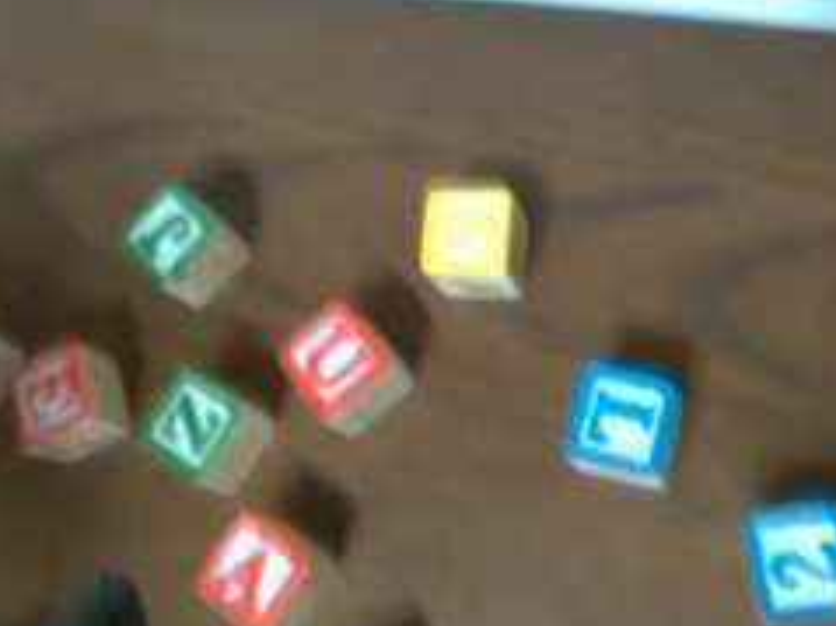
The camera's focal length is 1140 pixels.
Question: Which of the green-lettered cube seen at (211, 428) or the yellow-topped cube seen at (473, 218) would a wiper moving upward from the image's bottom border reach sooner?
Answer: the green-lettered cube

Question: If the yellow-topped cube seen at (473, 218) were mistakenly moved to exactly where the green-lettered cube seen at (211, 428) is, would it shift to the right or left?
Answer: left

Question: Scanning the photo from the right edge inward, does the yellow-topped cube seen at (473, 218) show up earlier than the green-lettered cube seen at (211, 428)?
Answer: yes

